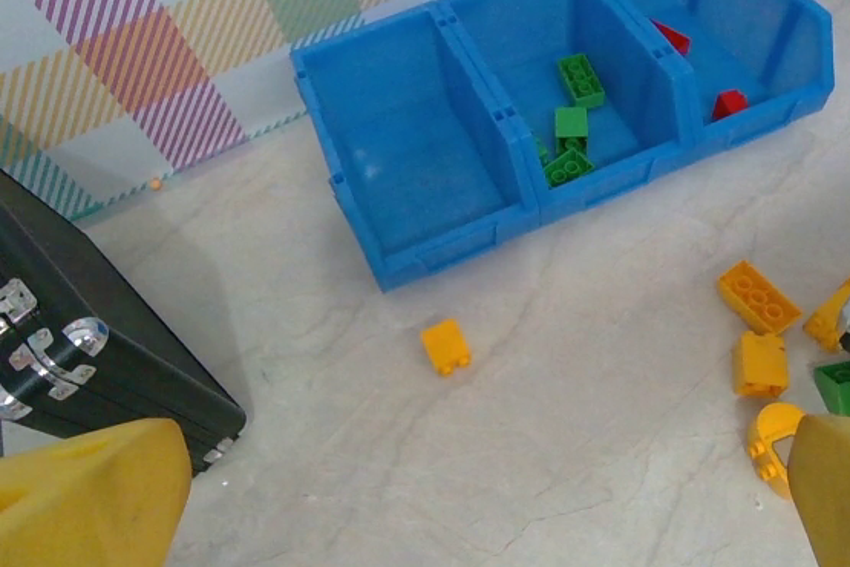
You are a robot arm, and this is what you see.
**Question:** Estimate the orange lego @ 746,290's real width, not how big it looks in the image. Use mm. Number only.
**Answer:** 38

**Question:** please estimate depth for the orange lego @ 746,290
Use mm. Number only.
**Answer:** 494

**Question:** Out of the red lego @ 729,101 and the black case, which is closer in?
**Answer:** black case

